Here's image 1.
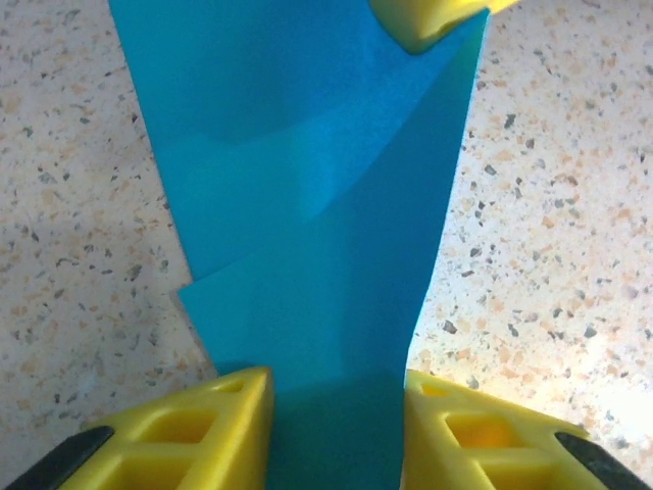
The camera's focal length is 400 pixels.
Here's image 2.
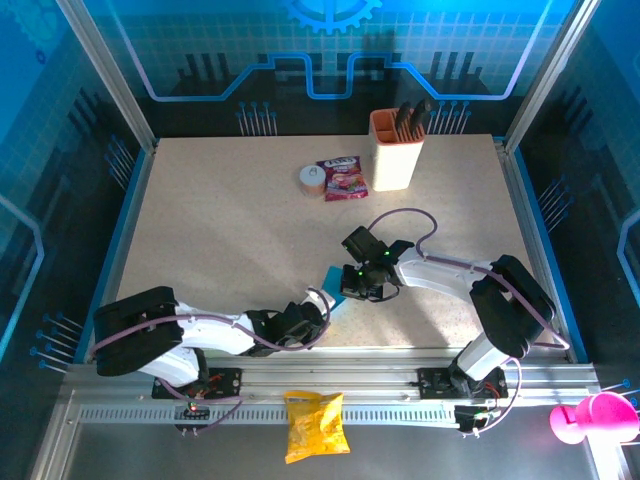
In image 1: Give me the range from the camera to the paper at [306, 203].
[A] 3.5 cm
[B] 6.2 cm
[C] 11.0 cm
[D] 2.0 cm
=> [C]
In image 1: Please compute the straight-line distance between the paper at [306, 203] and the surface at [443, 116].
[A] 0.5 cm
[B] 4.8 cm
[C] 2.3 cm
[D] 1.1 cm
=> [B]
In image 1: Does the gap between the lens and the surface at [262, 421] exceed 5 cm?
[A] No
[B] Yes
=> [B]
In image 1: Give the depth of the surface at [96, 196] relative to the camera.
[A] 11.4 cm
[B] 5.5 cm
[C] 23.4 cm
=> [A]
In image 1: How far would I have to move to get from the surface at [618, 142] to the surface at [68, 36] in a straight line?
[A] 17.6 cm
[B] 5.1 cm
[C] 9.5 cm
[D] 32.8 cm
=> [A]
